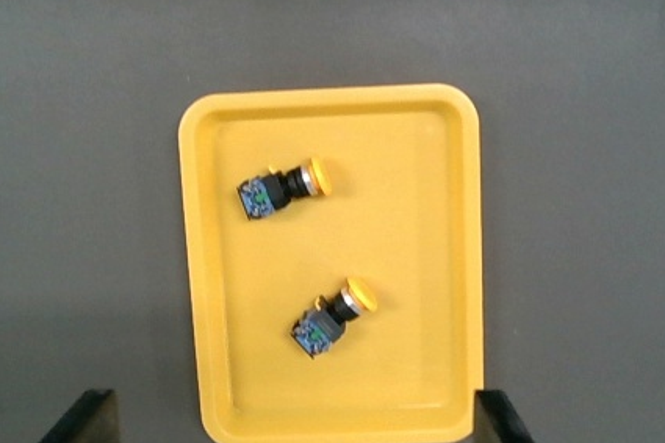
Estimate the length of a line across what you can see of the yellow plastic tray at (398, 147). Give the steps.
True size: about 26.4 cm
Edge pixels: (190, 274), (480, 261)
Size in pixels = sqrt((480 - 190)^2 + (274 - 261)^2) = 290 px
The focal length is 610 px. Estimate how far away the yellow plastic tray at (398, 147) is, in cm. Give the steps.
Depth = focal length * true size / size in pixels = 610 * 26.4 / 290 = 55.5 cm
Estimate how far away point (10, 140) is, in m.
0.567
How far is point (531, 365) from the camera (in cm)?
58.1
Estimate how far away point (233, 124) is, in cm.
55.8
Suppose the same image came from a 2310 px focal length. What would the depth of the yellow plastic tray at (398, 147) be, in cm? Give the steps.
Depth = focal length * true size / size in pixels = 2310 * 26.4 / 290 = 210.3 cm
